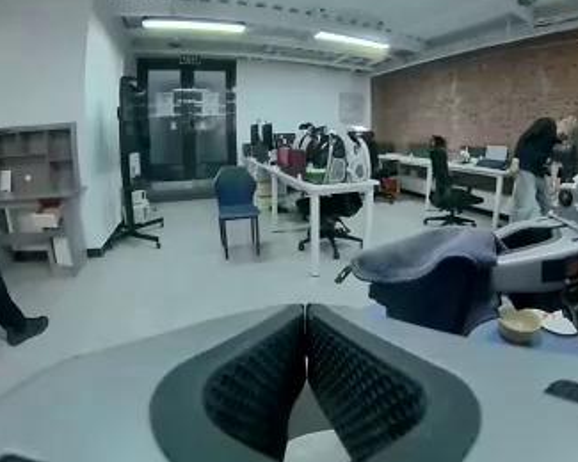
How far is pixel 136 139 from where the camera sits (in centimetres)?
274.9

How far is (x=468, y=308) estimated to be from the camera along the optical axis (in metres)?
0.191

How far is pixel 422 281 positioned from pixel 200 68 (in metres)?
5.639

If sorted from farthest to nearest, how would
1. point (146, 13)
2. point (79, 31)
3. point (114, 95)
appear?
point (114, 95), point (146, 13), point (79, 31)

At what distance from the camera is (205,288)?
2129 millimetres

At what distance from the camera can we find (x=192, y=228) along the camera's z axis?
344.4 cm

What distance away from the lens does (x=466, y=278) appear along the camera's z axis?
18.3 cm

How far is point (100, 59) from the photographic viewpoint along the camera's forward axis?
7.240 feet

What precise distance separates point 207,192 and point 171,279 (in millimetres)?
3104

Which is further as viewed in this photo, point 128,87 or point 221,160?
point 221,160

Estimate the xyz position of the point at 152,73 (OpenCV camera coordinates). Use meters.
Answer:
(-2.663, -2.867, 4.242)

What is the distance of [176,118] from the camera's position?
468.5 cm

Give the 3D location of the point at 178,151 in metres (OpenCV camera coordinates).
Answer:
(-2.170, -1.481, 4.899)

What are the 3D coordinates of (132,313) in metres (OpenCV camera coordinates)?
(-1.083, 0.609, 1.776)

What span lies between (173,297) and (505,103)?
4633 millimetres

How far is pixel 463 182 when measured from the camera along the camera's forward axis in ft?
12.392

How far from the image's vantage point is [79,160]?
2.145 metres

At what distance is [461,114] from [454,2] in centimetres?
179.2

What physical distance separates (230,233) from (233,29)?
2.503 m

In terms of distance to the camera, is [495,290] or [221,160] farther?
[221,160]

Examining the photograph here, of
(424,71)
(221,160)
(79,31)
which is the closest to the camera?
(79,31)

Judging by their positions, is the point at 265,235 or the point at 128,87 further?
the point at 265,235

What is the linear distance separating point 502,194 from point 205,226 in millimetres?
4213
